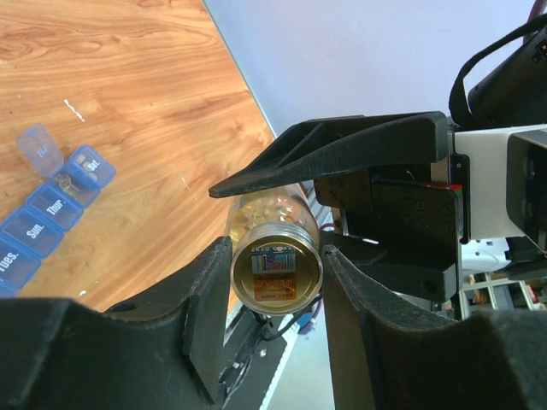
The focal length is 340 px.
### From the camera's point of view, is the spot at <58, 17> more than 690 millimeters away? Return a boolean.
False

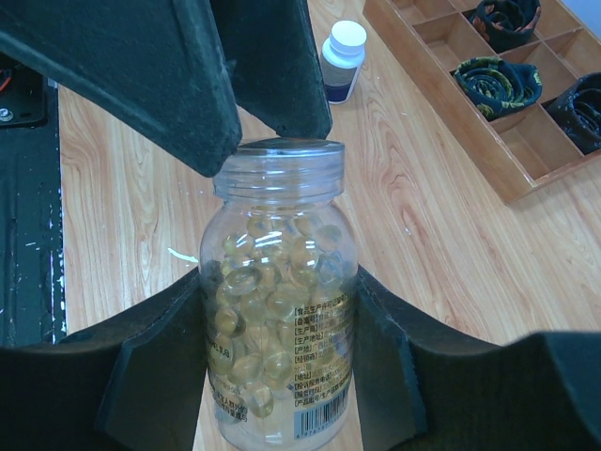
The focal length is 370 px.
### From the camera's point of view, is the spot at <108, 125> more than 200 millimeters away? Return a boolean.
True

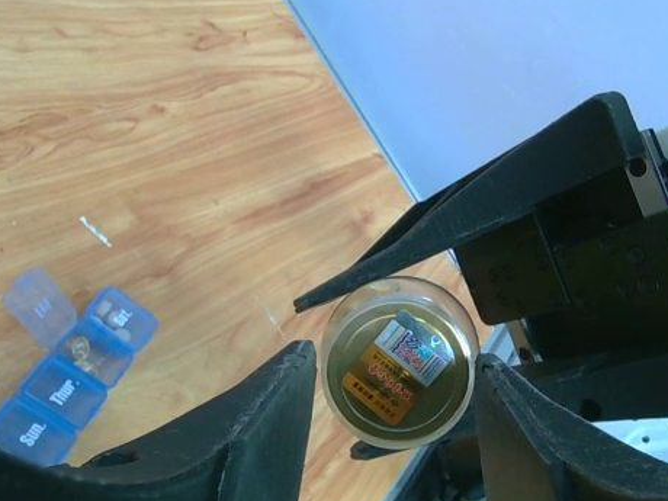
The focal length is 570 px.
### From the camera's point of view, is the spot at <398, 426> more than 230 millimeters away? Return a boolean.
False

